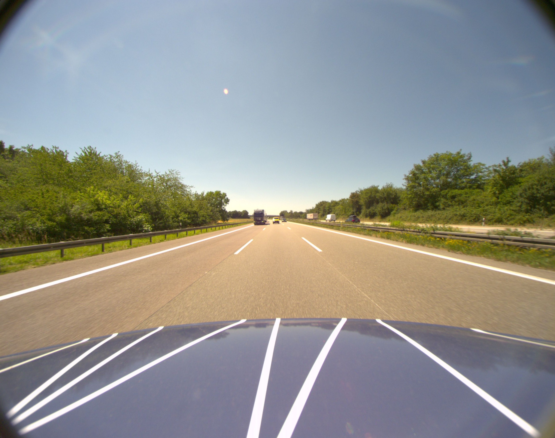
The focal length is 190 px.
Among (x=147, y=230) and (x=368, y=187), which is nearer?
(x=147, y=230)

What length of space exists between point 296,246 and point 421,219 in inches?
1587

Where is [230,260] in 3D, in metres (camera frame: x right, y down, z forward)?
(-1.96, 1.59, 7.85)

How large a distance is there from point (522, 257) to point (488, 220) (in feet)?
98.9

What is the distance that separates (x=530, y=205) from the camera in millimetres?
23734

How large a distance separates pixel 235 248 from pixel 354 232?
1219 cm

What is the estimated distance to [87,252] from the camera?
11434 mm

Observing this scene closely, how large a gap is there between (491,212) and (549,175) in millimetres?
6596

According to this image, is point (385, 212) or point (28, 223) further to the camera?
point (385, 212)

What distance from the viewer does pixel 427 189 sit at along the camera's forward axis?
4059 cm

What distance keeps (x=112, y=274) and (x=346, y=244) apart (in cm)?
1044

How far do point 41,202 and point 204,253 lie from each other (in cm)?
1420

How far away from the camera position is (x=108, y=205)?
17842 mm

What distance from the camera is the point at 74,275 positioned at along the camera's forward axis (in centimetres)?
629

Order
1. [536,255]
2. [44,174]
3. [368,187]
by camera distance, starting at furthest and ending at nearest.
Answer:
[368,187] → [44,174] → [536,255]

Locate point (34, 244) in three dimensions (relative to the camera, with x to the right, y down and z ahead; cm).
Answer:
(-1359, 132, 1084)

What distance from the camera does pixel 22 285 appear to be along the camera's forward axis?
17.9 feet

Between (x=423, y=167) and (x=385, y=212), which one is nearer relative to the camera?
(x=423, y=167)

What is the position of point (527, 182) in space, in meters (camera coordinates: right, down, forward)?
(31.42, -4.88, 24.58)

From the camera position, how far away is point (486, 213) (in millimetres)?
28045

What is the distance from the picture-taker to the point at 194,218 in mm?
34265

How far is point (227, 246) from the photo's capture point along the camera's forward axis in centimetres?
1190

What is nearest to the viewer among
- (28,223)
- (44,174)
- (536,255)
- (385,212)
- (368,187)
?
(536,255)
